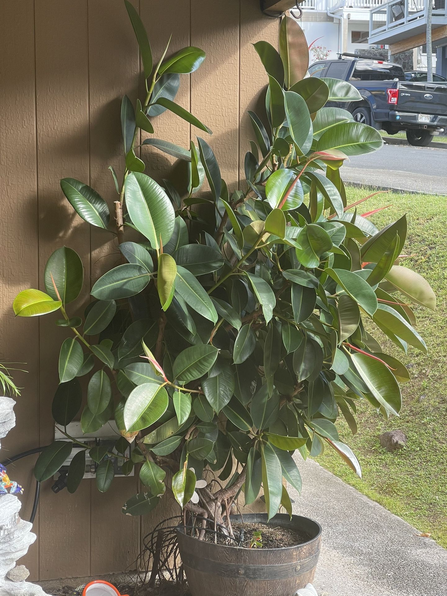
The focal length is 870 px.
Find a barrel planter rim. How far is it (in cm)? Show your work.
Pixel: (265, 522)
Opposite edges: (177, 531), (322, 529)
Size in the image = √((322 − 177)² + (531 − 529)²) = 145 px
Actual size ≈ 55.3 cm
Distance from the camera = focal length × actual size ÷ size in the image = 870 × 55.3 ÷ 145 = 331.8 cm
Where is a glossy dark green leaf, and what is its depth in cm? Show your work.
Pixel: (149, 208)
Opposite edges: (133, 173), (165, 244)
Size in the image = √((165 − 133)² + (244 − 173)²) = 78 px
Actual size ≈ 24.5 cm
Distance from the camera = focal length × actual size ÷ size in the image = 870 × 24.5 ÷ 78 = 273.3 cm
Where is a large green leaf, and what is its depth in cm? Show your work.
Pixel: (271, 479)
Opposite edges: (268, 443), (274, 515)
Size in the image = √((274 − 268)² + (515 − 443)²) = 72 px
Actual size ≈ 23.9 cm
Distance from the camera = focal length × actual size ÷ size in the image = 870 × 23.9 ÷ 72 = 288.8 cm
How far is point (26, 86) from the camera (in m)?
3.235
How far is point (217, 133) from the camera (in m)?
3.446
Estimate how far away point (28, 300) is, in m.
2.738
